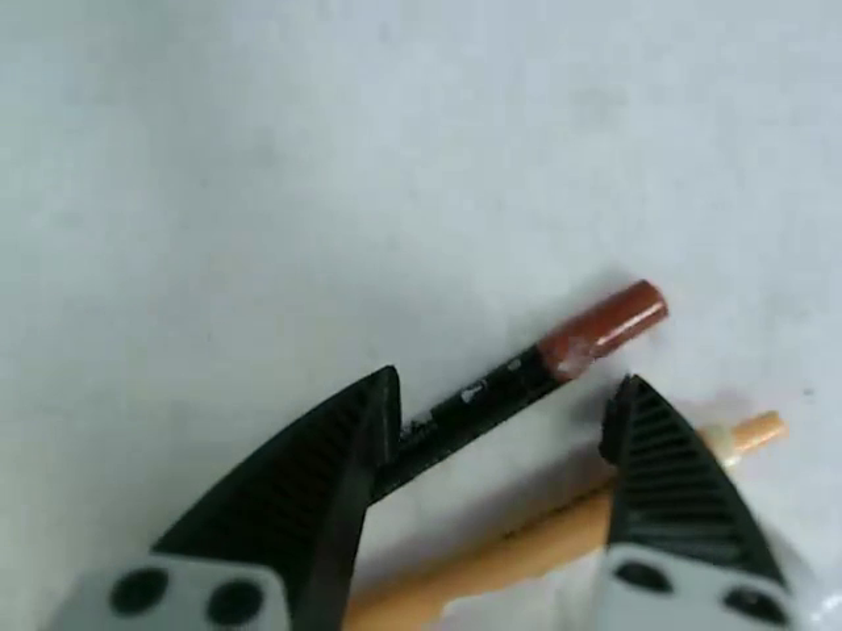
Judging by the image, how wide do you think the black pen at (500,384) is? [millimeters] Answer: 11 mm
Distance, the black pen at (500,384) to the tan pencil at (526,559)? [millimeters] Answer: 40 mm
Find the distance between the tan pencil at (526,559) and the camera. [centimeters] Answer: 14 cm
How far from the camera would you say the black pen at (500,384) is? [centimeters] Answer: 14 cm
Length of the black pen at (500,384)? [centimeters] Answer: 8 cm
